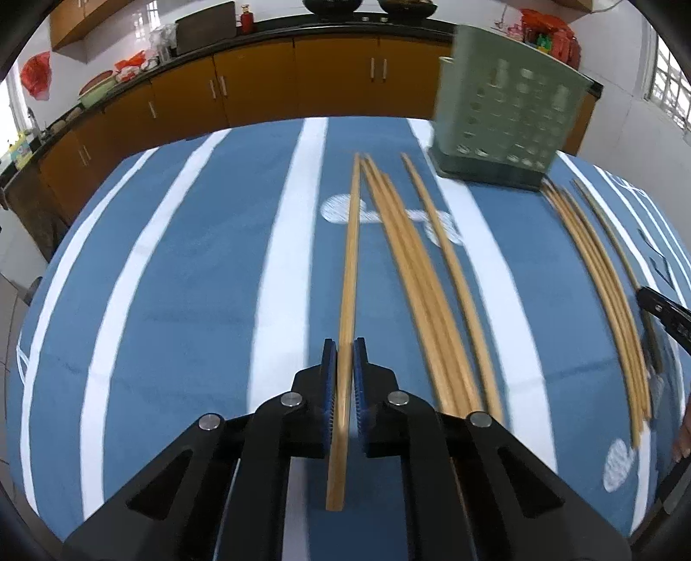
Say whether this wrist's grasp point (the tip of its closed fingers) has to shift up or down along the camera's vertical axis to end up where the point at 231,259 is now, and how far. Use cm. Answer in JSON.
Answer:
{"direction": "up", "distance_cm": 4.9}

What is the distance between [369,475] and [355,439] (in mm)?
19

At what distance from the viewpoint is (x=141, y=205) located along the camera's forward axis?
21.4 centimetres

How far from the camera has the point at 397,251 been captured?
0.163m

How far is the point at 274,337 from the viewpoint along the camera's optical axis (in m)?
0.136

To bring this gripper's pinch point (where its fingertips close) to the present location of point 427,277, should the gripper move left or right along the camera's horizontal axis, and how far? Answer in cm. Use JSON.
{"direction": "right", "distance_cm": 4.9}

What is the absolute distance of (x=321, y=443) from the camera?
0.201ft

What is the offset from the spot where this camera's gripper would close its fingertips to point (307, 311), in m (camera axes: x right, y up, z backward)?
(-0.020, 0.018, -0.014)

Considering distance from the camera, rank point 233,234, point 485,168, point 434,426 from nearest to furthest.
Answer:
point 434,426 < point 233,234 < point 485,168

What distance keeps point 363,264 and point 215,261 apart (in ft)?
0.325

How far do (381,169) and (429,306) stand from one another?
14.3 cm

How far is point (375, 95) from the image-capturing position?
1073 millimetres

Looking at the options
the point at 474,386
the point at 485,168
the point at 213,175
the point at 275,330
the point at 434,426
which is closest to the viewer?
the point at 434,426

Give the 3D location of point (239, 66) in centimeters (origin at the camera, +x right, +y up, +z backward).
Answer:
(-48.2, 98.4, -86.3)

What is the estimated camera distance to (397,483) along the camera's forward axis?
0.092 meters

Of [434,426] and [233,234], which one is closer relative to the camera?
[434,426]

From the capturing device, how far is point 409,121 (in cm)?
29.9

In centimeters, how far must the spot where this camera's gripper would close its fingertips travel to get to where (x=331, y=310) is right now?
2.4

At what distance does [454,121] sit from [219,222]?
0.206 m

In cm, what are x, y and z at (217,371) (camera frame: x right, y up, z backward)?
(-6.7, -4.8, -12.3)

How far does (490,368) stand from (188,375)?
161 millimetres

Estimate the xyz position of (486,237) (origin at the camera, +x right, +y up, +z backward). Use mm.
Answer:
(106, 32, -178)

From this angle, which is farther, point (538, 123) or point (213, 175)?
point (213, 175)

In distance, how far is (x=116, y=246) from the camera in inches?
7.07

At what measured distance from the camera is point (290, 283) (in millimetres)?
155

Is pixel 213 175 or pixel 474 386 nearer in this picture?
pixel 474 386

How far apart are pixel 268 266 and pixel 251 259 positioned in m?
0.015
